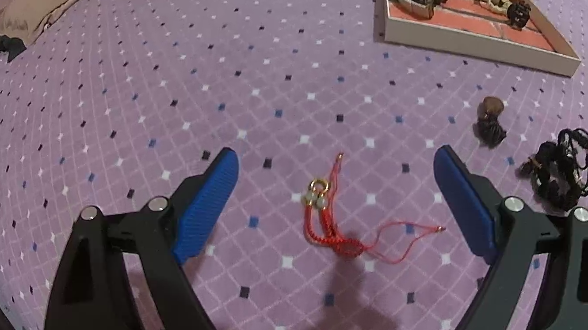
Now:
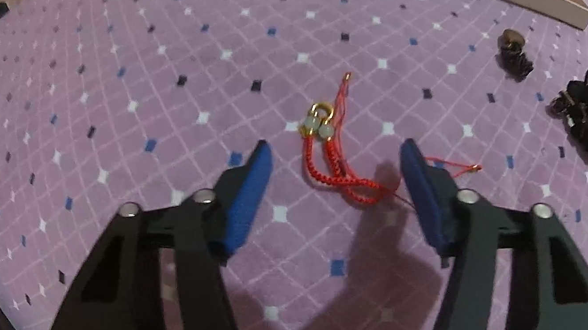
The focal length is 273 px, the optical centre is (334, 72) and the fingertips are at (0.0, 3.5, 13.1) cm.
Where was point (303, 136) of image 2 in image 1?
[304, 206]
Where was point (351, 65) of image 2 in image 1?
[343, 145]
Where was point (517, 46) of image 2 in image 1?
[492, 116]
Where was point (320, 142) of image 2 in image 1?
[317, 210]
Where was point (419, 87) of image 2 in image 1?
[399, 162]
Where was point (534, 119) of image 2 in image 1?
[502, 182]
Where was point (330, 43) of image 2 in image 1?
[327, 123]
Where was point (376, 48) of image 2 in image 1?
[365, 128]
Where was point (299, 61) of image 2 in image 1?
[301, 142]
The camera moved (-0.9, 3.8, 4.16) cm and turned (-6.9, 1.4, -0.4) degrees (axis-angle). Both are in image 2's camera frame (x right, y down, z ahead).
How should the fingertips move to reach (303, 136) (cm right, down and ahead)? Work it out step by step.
Match in image 1: (304, 206)
Lens distortion: too large to triangulate
Depth ≈ 14.1 cm
Right of the camera = (x - centre x) * depth / focal length = (303 - 334) * 14.1 / 273 = -1.6 cm
Down from the camera = (y - centre y) * depth / focal length = (136 - 72) * 14.1 / 273 = 3.3 cm
Offset = (right, down, depth) - fingertips = (-1.6, 3.3, 14.1) - (0.0, 3.5, 13.1) = (-1.6, -0.2, 1.0) cm
Would closing now pinch that exact spot? maybe
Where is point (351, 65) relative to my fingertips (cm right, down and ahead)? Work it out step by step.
Match in image 1: (343, 145)
Lens distortion: small
Without the rotation = (343, 145) rotated by (6.9, -1.4, 0.4) degrees = (336, 111)
Disparity in y = 111 - 65 = 46 px
Pixels from centre = 111 - 72 = 39 px
Depth = (focal length * move down - pixels from centre * move ahead) / disparity = (273 * 3.8 - 39 * 4.16) / 46 = (1037.4 - 162.24) / 46 = 875.16 / 46 = 19.0 cm
Right of the camera = (x - centre x) * depth / focal length = (351 - 334) * 19.0 / 273 = 1.2 cm
Down from the camera = (y - centre y) * depth / focal length = (65 - 72) * 19.0 / 273 = -0.5 cm
Offset = (right, down, depth) - fingertips = (1.2, -0.5, 19.0) - (0.0, 3.5, 13.1) = (1.2, -4.0, 5.9) cm
Would closing now pinch that exact spot? no
